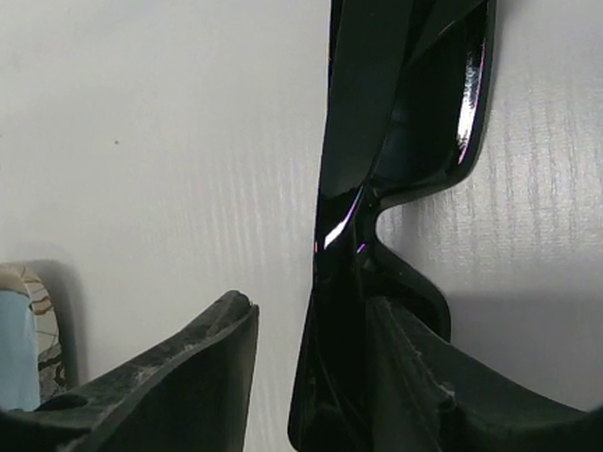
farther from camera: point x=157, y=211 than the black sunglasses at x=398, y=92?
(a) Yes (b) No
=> a
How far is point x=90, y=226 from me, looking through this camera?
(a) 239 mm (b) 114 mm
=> a
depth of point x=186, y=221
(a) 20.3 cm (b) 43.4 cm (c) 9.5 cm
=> a
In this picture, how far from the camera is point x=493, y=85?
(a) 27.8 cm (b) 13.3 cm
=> b
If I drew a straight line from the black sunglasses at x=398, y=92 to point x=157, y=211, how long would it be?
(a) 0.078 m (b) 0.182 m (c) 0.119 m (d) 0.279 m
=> c
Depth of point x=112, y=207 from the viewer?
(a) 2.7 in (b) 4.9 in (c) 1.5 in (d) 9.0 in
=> d
